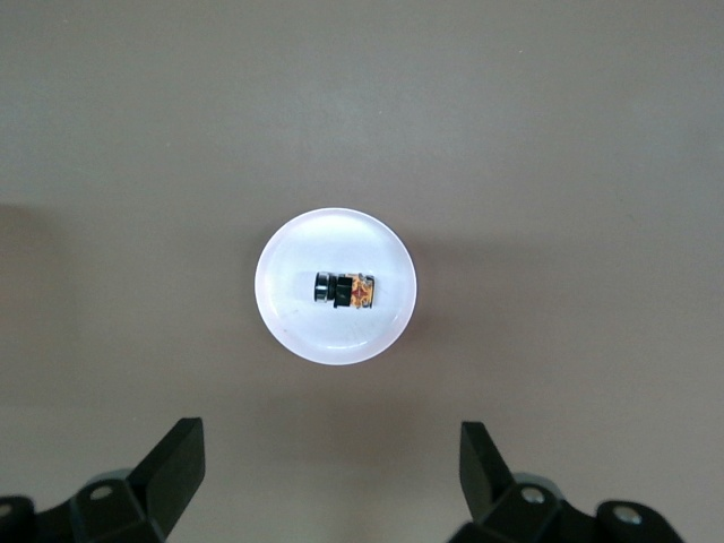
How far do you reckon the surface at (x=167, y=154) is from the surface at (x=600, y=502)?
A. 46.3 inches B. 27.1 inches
B
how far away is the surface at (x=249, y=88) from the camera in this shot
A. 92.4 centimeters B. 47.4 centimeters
B
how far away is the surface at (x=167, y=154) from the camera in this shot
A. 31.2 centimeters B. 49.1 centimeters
B
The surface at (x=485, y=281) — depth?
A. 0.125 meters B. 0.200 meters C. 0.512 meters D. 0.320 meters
C
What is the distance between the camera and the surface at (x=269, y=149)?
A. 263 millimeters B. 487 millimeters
B
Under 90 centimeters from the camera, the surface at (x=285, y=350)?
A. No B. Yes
B
